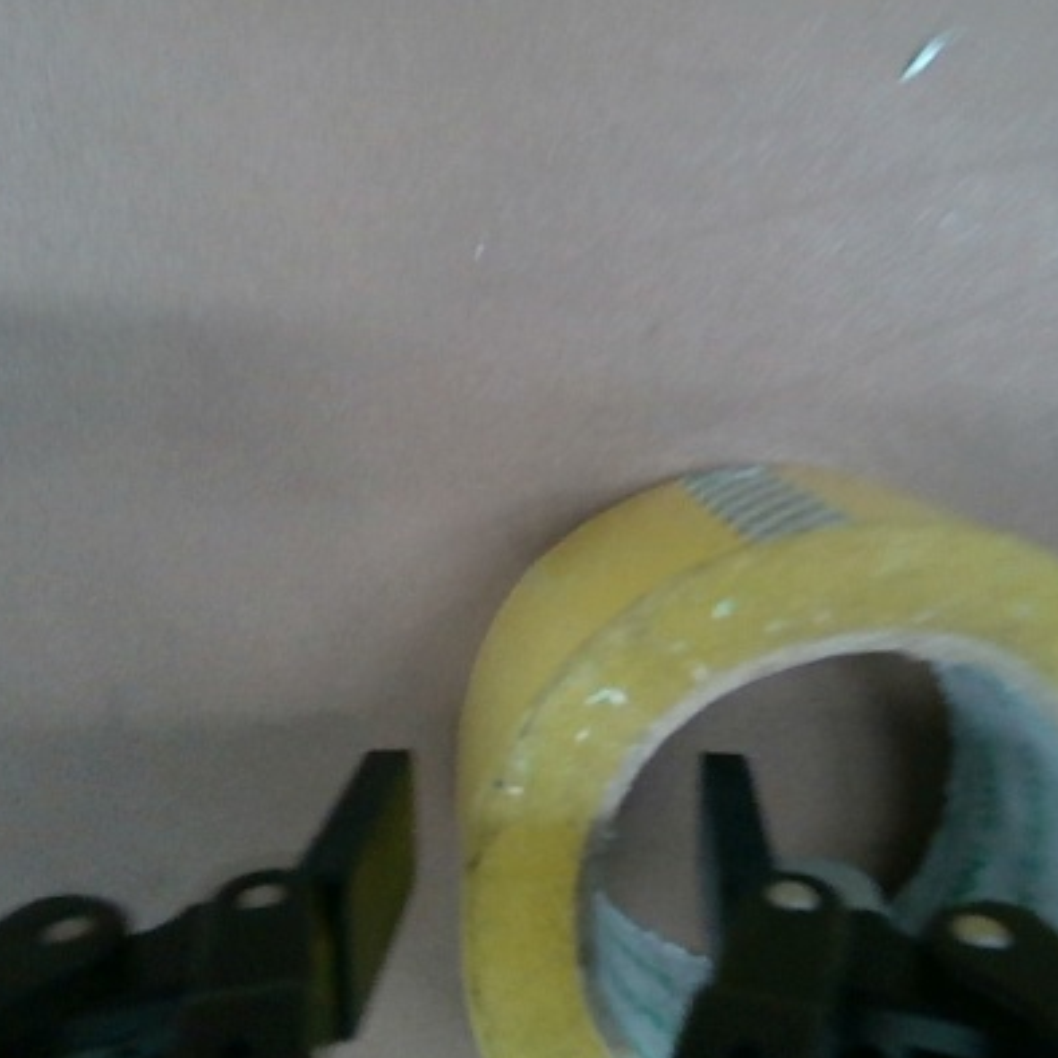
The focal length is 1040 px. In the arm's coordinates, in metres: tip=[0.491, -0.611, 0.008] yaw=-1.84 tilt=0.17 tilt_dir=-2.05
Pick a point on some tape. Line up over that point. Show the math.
Tape: at (726, 578)
Spot straight below the gripper: (552, 850)
Error right in the picture ≈ 0.021 m
Error up in the picture ≈ 0.049 m
Picture right, in the arm's axes = (cos(yaw), sin(yaw)) = (cos(-1.84), sin(-1.84)) = (-0.266, -0.964)
Picture up, in the arm's axes = (-sin(yaw), cos(yaw)) = (0.964, -0.266)
Move = error right * picture right + error up * picture up = 0.021 * (-0.266, -0.964) + 0.049 * (0.964, -0.266) = (0.042, -0.033) m
Goal = tip + move = (0.491, -0.611) + (0.042, -0.033) = (0.533, -0.644) m
Distance to move = sqrt(0.042^2 + (-0.033)^2) = 0.053 m
Already lined up (within 0.02 m)? 0.053 >= 0.02, so no
